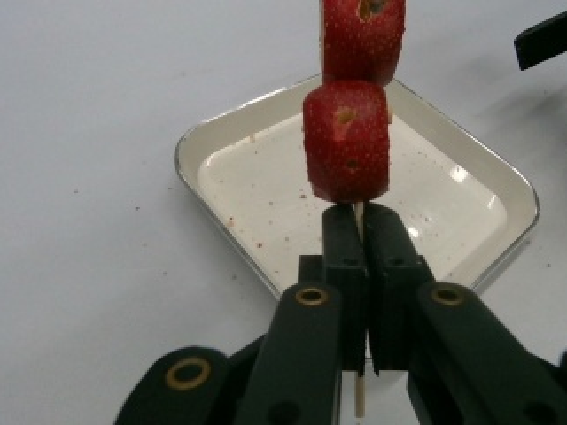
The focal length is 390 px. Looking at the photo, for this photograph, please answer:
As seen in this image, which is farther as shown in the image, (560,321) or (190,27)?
(190,27)

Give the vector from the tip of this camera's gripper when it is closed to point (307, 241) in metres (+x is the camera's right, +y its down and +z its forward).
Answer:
(-0.008, 0.007, 0.074)

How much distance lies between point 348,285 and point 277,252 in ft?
0.352

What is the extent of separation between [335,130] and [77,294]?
5.49 inches

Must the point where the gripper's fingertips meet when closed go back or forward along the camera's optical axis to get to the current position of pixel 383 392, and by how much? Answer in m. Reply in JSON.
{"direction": "forward", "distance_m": 0.038}

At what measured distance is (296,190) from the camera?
0.204m

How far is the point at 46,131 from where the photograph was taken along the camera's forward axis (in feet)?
0.730

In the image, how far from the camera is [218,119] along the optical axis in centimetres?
21.1

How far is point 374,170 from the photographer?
0.087 meters

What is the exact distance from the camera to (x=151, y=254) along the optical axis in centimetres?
18.2

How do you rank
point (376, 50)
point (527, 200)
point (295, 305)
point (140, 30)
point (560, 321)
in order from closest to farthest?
point (295, 305)
point (376, 50)
point (560, 321)
point (527, 200)
point (140, 30)

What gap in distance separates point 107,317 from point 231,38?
21.6 cm

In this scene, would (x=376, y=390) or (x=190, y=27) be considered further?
(x=190, y=27)

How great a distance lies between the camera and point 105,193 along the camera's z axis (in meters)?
0.200

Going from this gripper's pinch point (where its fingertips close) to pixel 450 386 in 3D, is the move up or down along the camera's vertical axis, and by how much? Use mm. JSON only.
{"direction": "down", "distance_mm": 18}

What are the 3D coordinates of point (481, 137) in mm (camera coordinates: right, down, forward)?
(132, -50, 245)

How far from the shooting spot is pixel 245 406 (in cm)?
4.9

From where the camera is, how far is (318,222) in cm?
19.3

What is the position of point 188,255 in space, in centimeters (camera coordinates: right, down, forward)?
(-4.3, 2.0, 18.2)

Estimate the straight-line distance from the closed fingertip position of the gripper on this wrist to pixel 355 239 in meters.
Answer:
0.028

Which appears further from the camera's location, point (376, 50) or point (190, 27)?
point (190, 27)

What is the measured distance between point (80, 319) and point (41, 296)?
2.1 cm

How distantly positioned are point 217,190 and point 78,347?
91mm

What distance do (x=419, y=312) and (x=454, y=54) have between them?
0.301 meters

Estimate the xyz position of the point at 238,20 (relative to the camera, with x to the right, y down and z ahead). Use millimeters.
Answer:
(-35, -150, 304)

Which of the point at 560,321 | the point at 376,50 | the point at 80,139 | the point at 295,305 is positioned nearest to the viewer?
the point at 295,305

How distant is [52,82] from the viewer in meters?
0.247
